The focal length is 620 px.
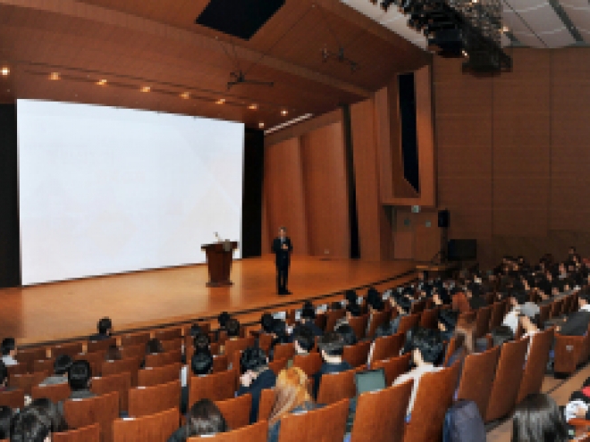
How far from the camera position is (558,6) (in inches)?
462

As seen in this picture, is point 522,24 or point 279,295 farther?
point 522,24

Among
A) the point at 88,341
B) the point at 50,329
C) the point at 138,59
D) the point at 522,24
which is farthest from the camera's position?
the point at 522,24

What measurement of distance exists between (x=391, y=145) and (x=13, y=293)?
9878mm

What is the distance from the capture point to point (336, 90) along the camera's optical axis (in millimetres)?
15022

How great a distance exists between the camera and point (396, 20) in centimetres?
1304

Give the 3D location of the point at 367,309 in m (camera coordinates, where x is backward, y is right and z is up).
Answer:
(-7.79, 0.92, -1.11)

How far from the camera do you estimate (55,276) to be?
12912mm

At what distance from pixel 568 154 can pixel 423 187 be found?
3605 millimetres

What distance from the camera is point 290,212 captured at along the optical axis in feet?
63.7

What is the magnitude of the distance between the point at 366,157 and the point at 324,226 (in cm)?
261

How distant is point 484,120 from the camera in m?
15.9

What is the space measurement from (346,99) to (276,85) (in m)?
3.13

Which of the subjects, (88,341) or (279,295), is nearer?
(88,341)

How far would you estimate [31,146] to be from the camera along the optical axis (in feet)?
40.8

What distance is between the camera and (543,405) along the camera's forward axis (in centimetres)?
186

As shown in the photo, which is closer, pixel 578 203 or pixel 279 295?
pixel 279 295

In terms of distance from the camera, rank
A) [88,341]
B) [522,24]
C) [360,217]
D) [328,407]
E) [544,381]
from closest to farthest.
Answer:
[328,407] < [544,381] < [88,341] < [522,24] < [360,217]

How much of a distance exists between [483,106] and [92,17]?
10425 millimetres

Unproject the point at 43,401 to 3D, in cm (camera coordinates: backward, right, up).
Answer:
(-282, -115, -83)

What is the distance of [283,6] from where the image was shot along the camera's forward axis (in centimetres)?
1052

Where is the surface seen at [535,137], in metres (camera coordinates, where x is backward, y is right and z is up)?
(-15.51, 6.01, 2.10)

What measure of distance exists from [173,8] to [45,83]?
11.1ft
